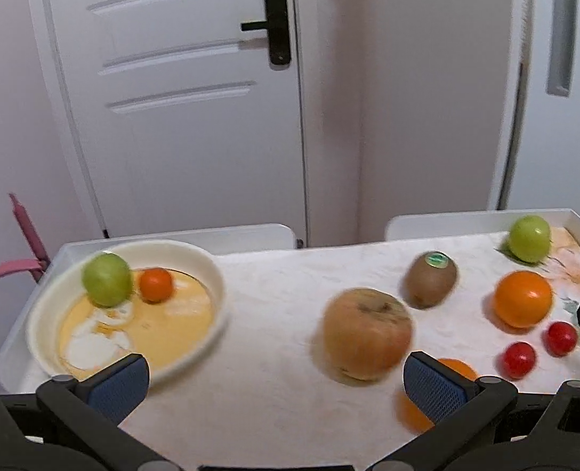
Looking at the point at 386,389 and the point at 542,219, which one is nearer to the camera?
the point at 386,389

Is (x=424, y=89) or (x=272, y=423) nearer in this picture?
(x=272, y=423)

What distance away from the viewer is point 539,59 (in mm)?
403

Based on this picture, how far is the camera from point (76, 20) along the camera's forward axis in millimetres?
984

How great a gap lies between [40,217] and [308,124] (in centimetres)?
89.6

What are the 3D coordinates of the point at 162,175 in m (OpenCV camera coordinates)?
(-0.433, -0.210, 1.305)

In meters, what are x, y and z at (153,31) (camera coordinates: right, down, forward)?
(-0.404, -0.628, 1.045)

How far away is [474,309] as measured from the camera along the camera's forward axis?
35.6 centimetres

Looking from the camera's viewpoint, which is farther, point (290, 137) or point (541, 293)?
point (290, 137)

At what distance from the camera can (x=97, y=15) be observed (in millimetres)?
988

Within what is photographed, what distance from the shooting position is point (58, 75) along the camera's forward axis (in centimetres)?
106.2

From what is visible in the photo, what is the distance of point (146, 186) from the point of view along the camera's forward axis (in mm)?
1319

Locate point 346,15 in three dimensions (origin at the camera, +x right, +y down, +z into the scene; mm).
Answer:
(172, -665, 1057)

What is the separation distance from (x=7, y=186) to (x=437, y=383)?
113.6 cm

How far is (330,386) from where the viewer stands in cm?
29.5

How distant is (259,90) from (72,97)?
0.621 m

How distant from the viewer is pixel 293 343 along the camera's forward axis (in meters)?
0.336

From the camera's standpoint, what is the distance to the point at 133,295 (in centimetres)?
38.6

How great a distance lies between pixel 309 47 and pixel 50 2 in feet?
2.777

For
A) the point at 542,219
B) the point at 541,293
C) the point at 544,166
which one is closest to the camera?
the point at 541,293

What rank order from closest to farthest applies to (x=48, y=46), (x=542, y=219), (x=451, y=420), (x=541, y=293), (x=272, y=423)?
(x=451, y=420), (x=272, y=423), (x=541, y=293), (x=542, y=219), (x=48, y=46)

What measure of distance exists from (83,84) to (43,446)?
1328mm

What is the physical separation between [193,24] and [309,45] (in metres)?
0.352
